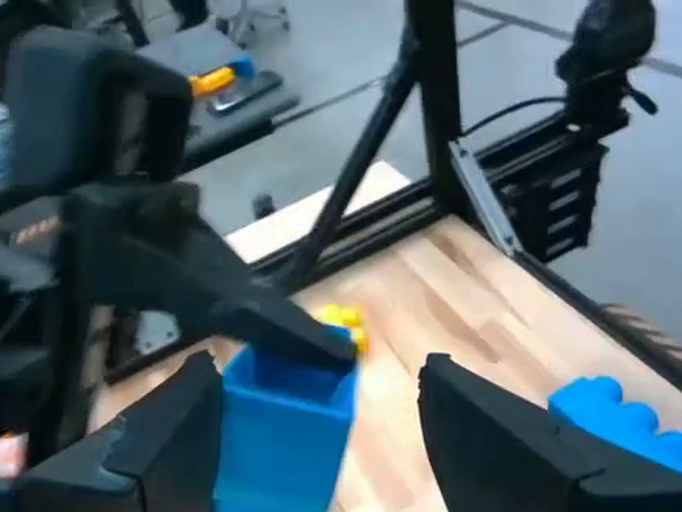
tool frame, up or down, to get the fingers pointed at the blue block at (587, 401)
down
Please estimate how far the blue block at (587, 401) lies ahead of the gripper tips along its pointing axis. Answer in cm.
26.7 centimeters
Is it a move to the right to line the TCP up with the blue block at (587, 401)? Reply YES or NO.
YES
